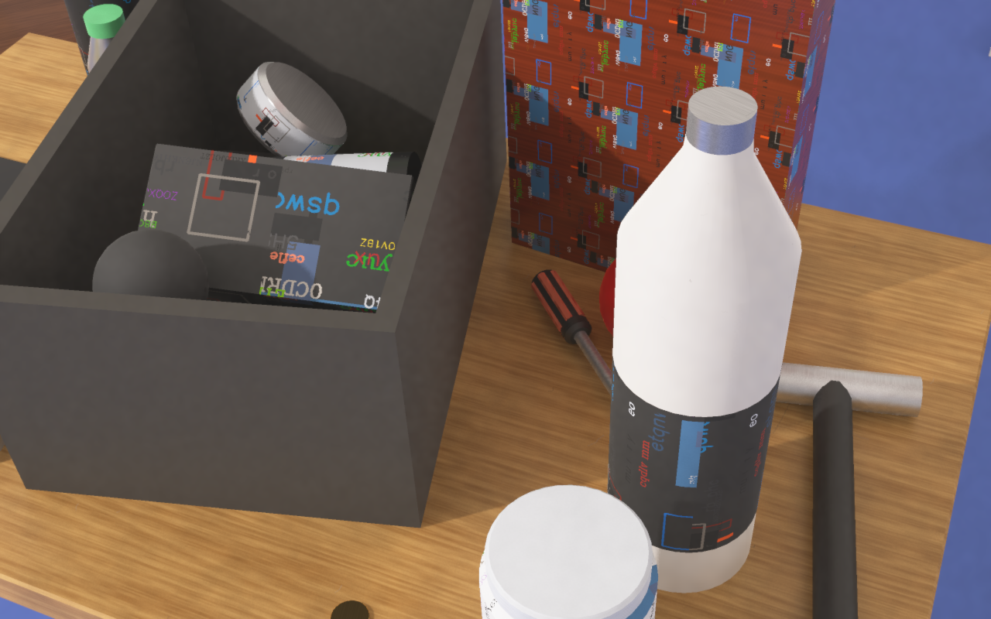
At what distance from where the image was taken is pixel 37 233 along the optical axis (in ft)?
2.52

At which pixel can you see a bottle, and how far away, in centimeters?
(701, 344), 58.7 centimeters

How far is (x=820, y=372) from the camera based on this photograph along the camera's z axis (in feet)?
2.67

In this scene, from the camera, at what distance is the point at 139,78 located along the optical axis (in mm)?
896

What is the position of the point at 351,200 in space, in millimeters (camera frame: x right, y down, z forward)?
(-91, -69, 780)

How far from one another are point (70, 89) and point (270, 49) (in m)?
0.27

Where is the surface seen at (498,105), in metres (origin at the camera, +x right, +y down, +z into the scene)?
(0.002, -0.159, 0.966)

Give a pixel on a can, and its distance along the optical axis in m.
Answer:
(290, 112), 0.913 m

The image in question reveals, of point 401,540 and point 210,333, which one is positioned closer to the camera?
point 210,333

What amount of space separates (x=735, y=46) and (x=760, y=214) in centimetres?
22.6

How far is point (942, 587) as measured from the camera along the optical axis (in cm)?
169.8

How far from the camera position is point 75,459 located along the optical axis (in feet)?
2.54

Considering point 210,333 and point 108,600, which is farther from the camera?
point 108,600

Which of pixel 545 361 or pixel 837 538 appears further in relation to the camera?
pixel 545 361

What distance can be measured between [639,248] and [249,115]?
0.44m

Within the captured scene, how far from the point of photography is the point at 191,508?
2.581 feet

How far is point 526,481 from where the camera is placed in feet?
2.60

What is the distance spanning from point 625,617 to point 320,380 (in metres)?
0.21

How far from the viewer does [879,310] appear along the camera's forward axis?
89.3 centimetres
